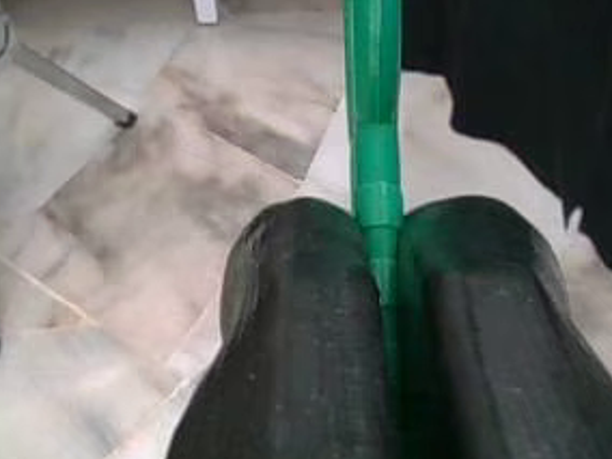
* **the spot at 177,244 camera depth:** 116.3 centimetres
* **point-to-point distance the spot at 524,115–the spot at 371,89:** 84.2 centimetres
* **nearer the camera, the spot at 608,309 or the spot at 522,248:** The spot at 522,248
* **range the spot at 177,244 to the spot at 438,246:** 109.6 centimetres
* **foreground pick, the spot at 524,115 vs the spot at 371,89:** The spot at 371,89
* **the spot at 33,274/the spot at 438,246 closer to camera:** The spot at 438,246
